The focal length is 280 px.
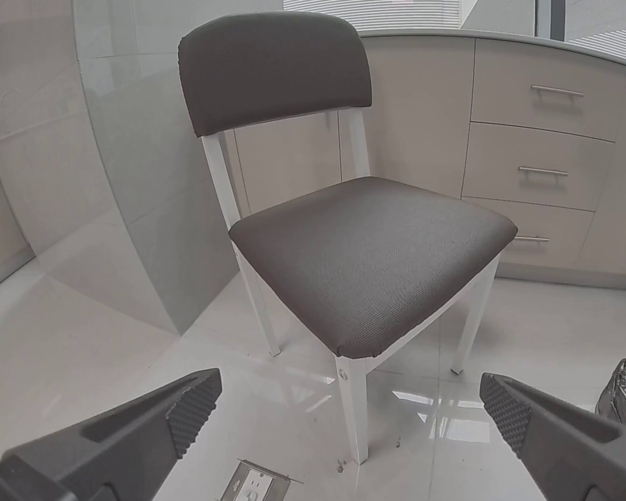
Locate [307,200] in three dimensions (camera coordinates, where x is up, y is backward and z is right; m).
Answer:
(0.095, -0.531, -0.011)

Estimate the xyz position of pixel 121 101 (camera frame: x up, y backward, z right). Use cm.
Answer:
(34.6, -54.8, -46.6)

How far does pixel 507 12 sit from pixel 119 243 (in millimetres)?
1688

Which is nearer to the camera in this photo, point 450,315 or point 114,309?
point 450,315

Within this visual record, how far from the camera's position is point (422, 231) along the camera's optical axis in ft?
1.255

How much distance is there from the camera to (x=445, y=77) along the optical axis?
1.950ft

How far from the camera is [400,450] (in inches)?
19.92

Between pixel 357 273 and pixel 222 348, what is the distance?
64.4cm

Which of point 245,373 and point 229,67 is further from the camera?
point 245,373

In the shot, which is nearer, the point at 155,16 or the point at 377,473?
the point at 377,473

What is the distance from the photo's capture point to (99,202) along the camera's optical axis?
0.633 m

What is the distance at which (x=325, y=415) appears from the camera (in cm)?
60.5

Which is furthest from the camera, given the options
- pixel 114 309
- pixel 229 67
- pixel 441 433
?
pixel 114 309

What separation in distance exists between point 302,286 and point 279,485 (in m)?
0.469

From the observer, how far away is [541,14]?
640 millimetres

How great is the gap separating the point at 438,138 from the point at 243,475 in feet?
3.139

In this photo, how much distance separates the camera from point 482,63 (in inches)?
21.09

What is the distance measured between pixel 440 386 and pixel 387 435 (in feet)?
0.613

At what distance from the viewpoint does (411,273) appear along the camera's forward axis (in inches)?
12.23

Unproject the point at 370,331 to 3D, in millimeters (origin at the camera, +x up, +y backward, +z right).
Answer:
(-78, -260, 55)

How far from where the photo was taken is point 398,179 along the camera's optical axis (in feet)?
2.628

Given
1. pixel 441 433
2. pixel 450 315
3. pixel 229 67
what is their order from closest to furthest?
pixel 229 67, pixel 441 433, pixel 450 315

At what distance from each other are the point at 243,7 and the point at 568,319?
1614mm
